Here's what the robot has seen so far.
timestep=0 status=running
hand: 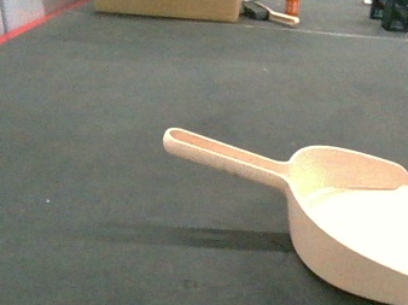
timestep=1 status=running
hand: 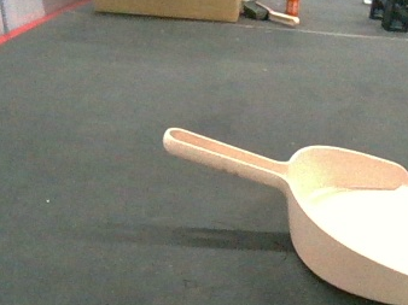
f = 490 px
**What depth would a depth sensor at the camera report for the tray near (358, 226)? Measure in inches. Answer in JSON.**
{"estimate_in": 19.3}

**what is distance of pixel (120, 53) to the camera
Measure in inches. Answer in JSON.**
{"estimate_in": 49.0}

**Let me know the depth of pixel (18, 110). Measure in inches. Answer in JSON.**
{"estimate_in": 33.1}

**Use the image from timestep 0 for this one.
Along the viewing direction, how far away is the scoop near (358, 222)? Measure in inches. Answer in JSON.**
{"estimate_in": 19.7}

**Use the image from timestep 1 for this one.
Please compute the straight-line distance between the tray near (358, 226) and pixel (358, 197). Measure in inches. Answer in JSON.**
{"estimate_in": 2.7}

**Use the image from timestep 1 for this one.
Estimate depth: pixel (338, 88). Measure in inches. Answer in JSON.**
{"estimate_in": 38.7}

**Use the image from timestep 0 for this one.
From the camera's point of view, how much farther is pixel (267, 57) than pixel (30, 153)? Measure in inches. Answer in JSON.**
{"estimate_in": 22.4}

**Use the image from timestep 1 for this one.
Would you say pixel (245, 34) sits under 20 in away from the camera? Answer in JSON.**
{"estimate": false}

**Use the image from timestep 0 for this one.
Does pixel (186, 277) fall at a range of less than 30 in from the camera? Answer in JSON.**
{"estimate": true}

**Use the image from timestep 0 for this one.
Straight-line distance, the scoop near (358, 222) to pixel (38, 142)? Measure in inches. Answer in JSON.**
{"estimate_in": 18.1}

